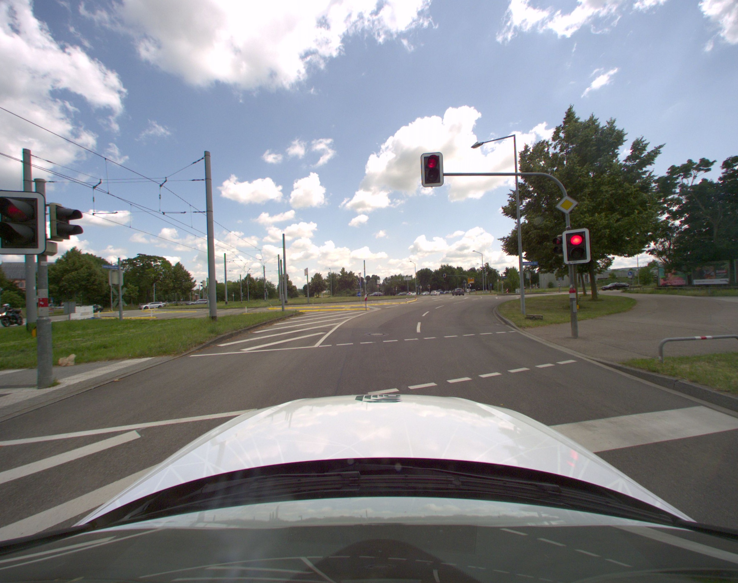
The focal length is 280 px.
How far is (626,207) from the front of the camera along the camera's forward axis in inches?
578

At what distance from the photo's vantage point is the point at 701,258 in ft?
111

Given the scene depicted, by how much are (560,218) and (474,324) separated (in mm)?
11148

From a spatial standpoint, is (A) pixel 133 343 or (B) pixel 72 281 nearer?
(A) pixel 133 343

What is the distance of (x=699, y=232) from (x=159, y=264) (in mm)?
104667

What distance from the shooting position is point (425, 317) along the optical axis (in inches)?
582

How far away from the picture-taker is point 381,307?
2354cm

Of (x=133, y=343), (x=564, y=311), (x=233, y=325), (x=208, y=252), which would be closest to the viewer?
(x=133, y=343)

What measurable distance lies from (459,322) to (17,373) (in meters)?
13.3

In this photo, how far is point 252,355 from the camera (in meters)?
6.71

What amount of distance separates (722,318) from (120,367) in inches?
736

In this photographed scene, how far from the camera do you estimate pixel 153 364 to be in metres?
5.98

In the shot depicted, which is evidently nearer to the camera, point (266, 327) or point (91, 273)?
point (266, 327)

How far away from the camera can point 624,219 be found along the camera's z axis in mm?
14071

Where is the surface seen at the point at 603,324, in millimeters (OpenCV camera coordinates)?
(8451, 1275, 10170)

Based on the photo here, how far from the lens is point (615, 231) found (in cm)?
1416

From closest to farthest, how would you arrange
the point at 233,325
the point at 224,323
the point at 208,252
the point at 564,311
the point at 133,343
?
the point at 133,343 → the point at 233,325 → the point at 224,323 → the point at 208,252 → the point at 564,311

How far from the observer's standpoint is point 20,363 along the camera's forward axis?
6540 mm

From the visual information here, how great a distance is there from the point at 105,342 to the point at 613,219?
2184 cm

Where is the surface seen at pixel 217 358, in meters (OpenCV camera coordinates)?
(-3.69, 1.60, 6.52)

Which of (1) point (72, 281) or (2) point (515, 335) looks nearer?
(2) point (515, 335)

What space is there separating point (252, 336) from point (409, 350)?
580 cm

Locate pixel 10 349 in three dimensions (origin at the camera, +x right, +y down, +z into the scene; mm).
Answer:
(-11558, 1872, 8788)
